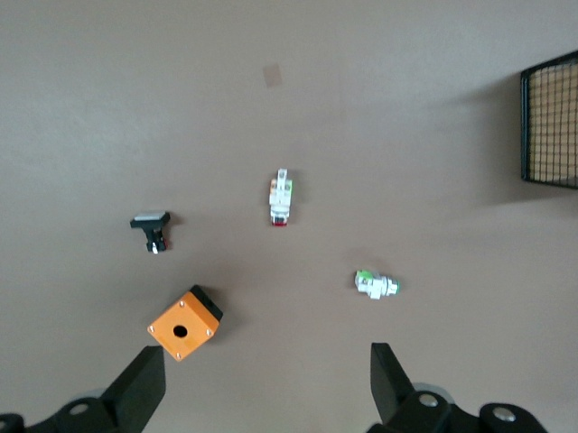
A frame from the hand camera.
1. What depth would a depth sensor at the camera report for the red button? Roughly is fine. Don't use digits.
Fifty centimetres.
